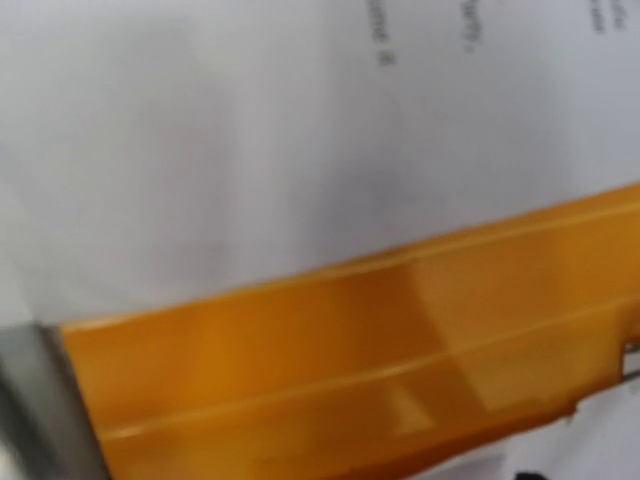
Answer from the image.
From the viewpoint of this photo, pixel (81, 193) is 7 cm away.
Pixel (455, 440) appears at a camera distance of 10 cm.
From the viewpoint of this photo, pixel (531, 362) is 10 cm away.
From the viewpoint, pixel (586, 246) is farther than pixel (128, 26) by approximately 3 cm.
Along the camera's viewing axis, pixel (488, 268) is 9 cm out.
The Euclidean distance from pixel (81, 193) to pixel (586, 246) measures 9 cm.
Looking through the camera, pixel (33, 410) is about 8 cm away.
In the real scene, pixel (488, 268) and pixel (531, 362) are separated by 3 cm, point to point.
